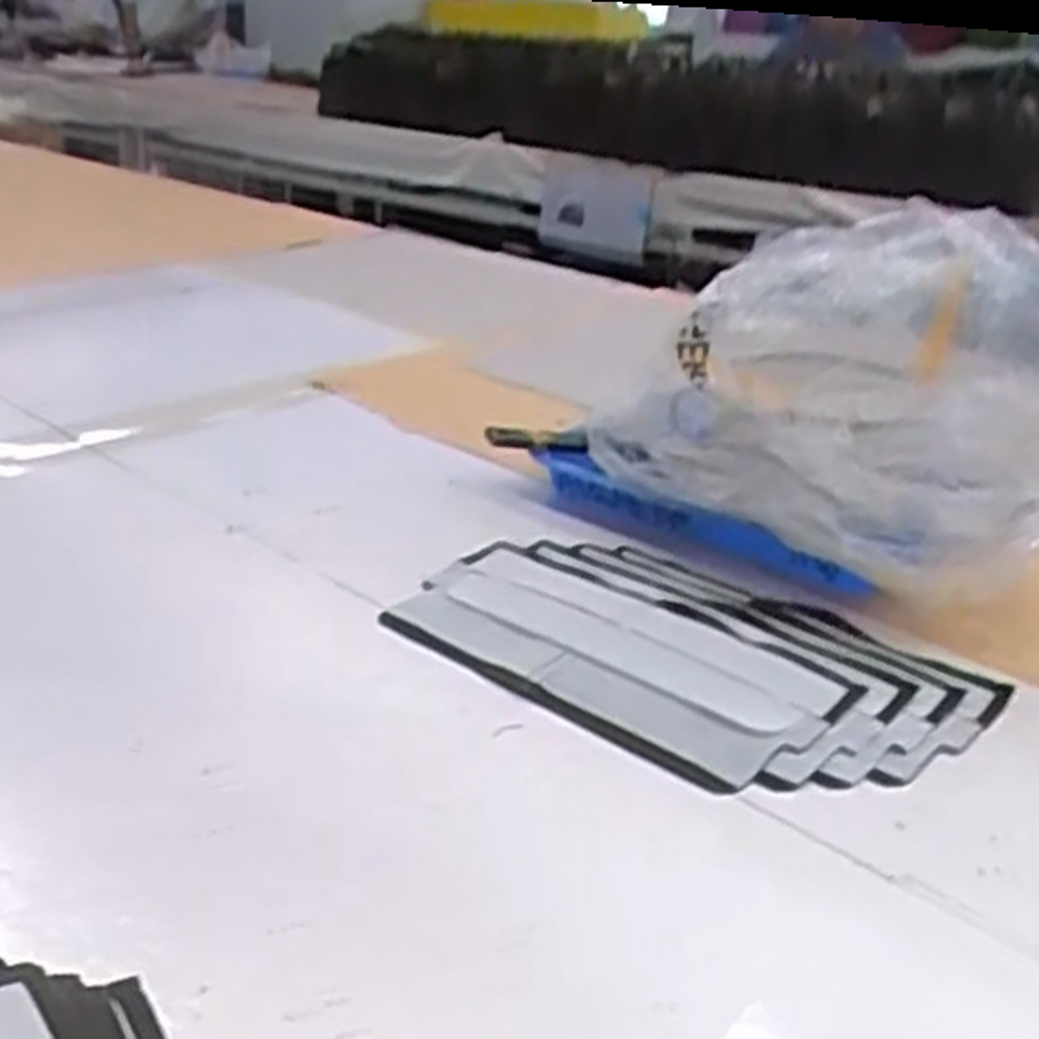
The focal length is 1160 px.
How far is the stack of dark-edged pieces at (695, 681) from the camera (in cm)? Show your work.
Opposite edges: (381, 614), (1013, 692)
Real size ≈ 35.0 cm
Size in the image = √((1013 − 381)² + (692 − 614)²) = 637 px
Depth = focal length × real size / size in the image = 1160 × 35.0 / 637 = 63.7 cm
